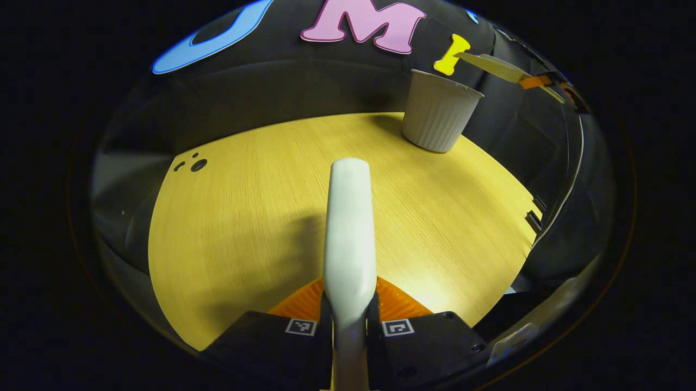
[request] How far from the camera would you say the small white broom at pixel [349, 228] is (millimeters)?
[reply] 120 mm
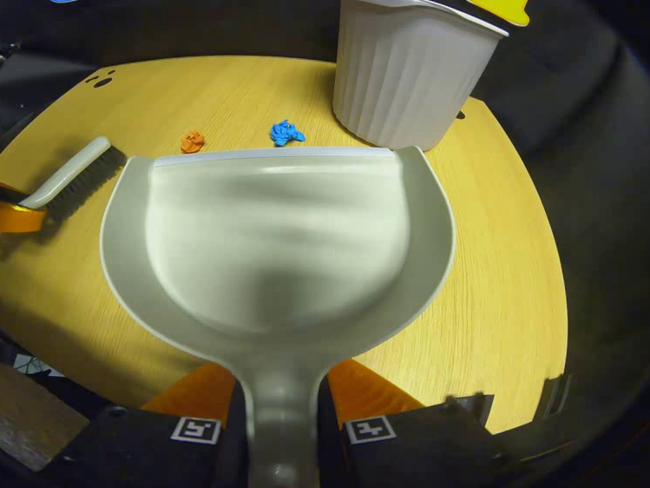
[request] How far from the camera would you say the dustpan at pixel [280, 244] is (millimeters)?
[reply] 173 mm
